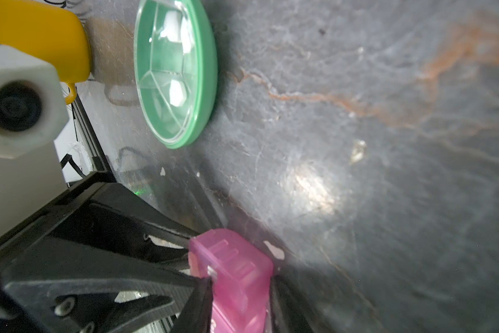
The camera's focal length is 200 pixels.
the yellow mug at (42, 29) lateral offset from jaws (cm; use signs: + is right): -22.6
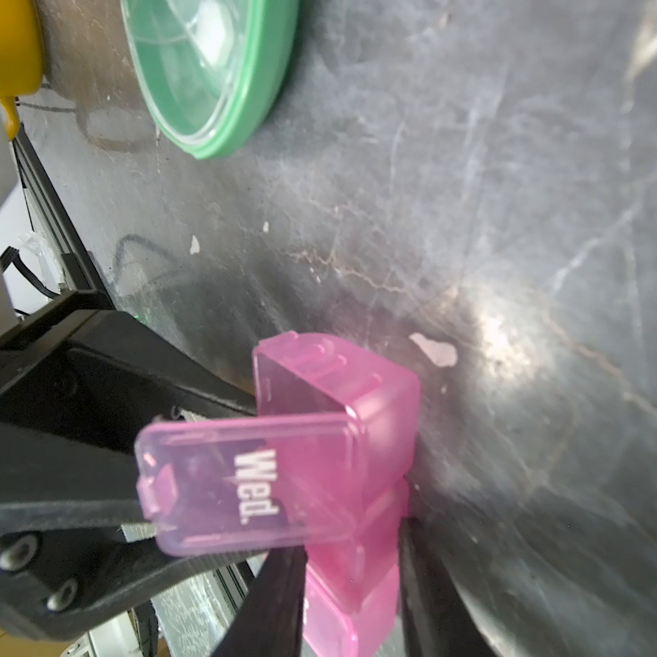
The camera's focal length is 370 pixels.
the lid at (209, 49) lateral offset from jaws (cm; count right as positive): -3.7
